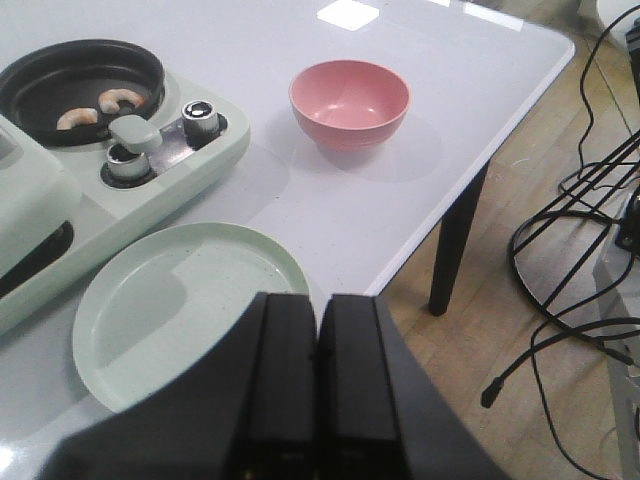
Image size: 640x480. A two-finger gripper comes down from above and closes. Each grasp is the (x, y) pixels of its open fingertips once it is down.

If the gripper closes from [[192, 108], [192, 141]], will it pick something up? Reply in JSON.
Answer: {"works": true}

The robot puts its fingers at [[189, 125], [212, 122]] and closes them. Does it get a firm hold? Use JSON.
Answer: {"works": false, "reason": "too_narrow"}

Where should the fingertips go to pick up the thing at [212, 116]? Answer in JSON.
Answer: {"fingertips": [[172, 127], [228, 120]]}

